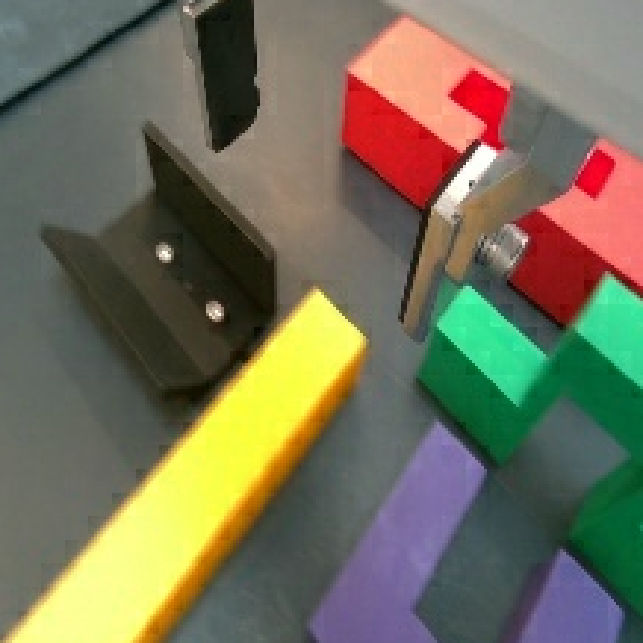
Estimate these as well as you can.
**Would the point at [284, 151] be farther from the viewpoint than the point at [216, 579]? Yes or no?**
yes

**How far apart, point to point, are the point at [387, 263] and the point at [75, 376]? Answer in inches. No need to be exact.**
8 inches

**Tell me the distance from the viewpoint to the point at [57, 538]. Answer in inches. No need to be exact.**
9 inches

